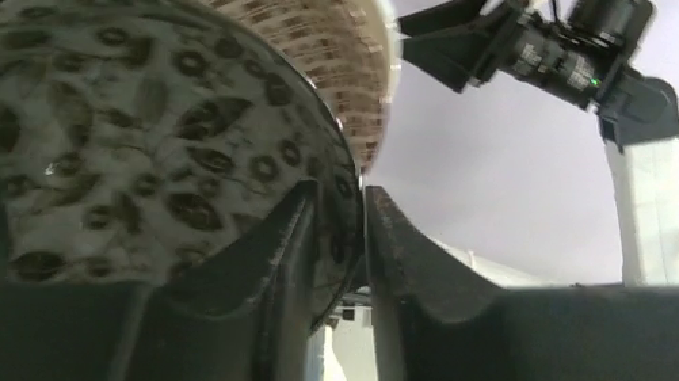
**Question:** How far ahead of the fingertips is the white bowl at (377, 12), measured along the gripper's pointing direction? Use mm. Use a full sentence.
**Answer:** In the pointing direction, the distance still to close between the jaws and the white bowl at (377, 12) is 101mm.

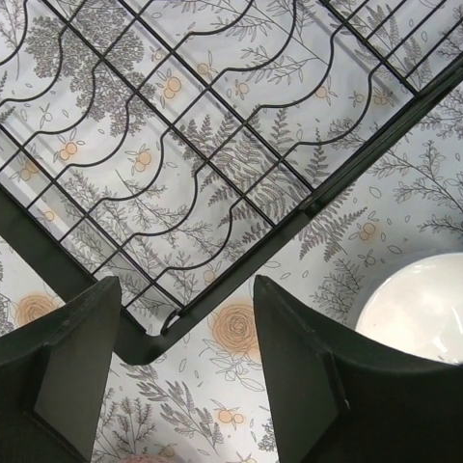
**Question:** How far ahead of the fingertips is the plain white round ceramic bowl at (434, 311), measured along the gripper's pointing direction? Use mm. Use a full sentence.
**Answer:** In the pointing direction, the distance still to close between the jaws and the plain white round ceramic bowl at (434, 311) is 56mm.

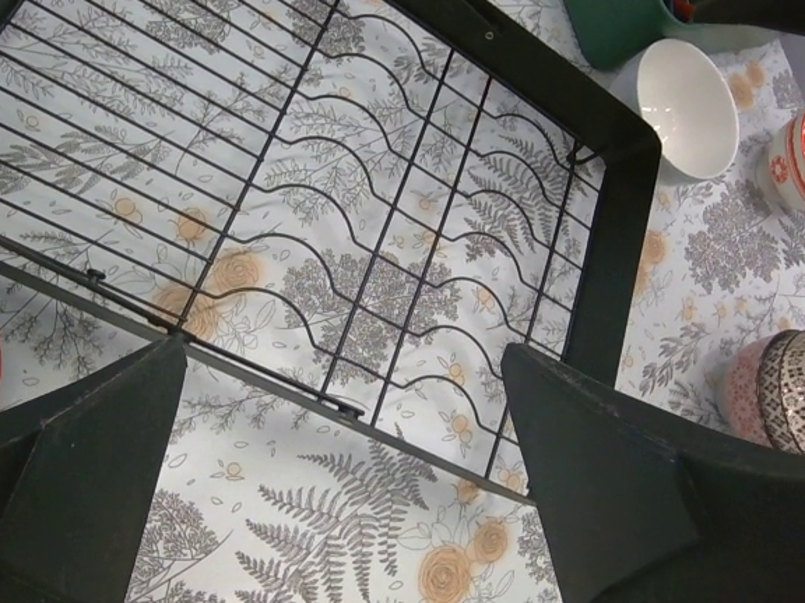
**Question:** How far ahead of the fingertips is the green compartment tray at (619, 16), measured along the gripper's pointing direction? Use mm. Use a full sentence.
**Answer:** In the pointing direction, the distance still to close between the jaws and the green compartment tray is 367mm.

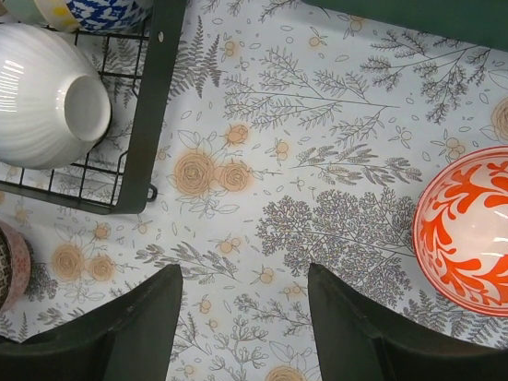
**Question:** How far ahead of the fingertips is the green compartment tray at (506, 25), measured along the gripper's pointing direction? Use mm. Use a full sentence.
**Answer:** In the pointing direction, the distance still to close between the jaws and the green compartment tray is 184mm.

